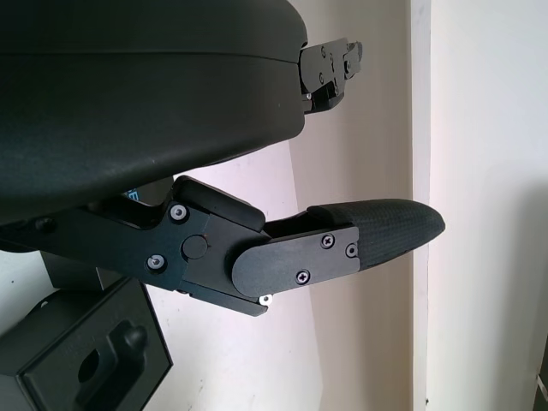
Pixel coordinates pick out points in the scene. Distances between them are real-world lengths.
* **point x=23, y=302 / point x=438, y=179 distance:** 48.9 cm
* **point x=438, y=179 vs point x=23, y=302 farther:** point x=438, y=179
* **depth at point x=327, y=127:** 48.0 cm
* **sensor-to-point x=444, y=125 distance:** 45.4 cm
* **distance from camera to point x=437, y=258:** 53.0 cm
